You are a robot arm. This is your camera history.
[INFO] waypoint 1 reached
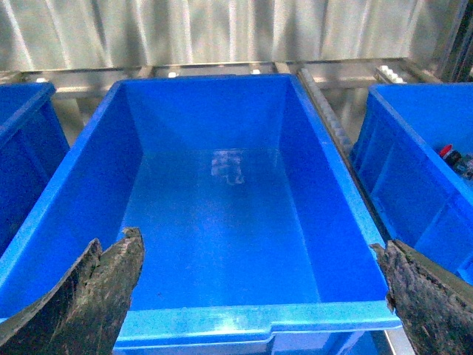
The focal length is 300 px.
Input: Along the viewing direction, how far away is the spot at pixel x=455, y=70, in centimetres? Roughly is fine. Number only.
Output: 94
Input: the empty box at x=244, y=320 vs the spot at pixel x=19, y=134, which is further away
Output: spot at pixel x=19, y=134
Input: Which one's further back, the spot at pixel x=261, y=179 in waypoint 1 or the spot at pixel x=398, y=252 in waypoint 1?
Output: spot at pixel x=261, y=179 in waypoint 1
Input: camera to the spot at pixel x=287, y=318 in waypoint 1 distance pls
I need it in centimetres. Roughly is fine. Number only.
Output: 22
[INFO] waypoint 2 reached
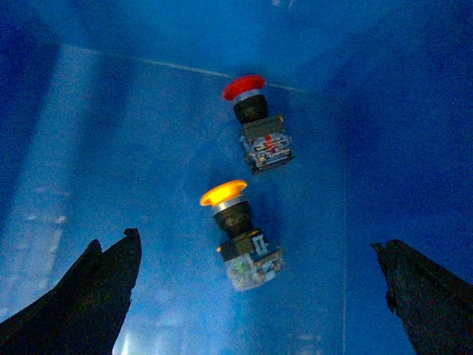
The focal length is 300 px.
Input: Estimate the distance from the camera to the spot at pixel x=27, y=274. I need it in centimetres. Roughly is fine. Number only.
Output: 21
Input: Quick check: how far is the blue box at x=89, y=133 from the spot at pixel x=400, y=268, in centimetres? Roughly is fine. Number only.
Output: 23
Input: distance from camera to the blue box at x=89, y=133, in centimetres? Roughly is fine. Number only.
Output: 24
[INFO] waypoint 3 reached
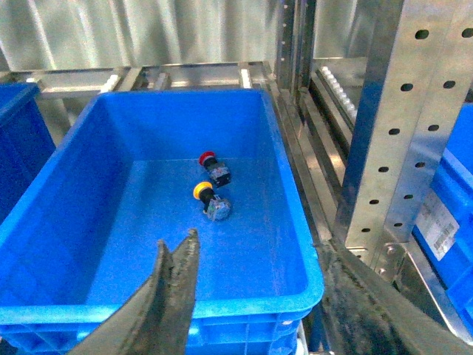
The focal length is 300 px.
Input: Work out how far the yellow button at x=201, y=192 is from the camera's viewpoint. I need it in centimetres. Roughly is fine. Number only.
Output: 56
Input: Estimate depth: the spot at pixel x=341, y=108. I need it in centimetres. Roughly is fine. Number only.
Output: 87
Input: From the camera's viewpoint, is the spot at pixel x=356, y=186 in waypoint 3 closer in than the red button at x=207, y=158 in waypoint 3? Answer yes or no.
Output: Yes
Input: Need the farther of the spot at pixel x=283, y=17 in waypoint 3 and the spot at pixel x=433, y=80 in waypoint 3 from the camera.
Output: spot at pixel x=283, y=17 in waypoint 3
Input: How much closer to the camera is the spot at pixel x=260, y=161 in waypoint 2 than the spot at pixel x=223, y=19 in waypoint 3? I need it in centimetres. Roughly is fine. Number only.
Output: 79
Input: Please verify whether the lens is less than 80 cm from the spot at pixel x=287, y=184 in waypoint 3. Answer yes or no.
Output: Yes
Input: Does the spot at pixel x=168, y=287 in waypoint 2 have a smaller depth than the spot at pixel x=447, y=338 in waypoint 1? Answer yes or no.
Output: No
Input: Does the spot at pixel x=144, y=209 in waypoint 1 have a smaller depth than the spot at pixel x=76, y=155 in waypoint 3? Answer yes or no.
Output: No
